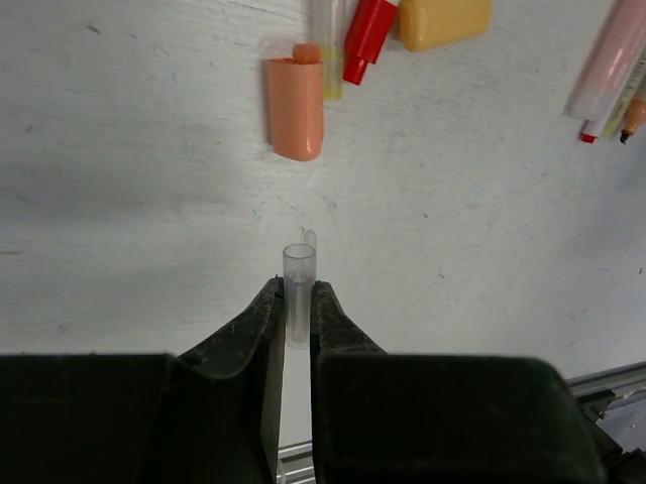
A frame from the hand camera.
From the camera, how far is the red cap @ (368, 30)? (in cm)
Looks like 16.1 centimetres.
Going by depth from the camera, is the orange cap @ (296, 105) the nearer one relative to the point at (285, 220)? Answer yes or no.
Yes
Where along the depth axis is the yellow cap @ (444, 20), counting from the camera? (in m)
It's roughly 0.165 metres from the lens.
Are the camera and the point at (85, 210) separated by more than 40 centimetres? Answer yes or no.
No
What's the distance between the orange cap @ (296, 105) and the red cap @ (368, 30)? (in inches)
Roughly 1.7 inches in a straight line.
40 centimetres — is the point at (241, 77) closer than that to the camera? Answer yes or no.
Yes
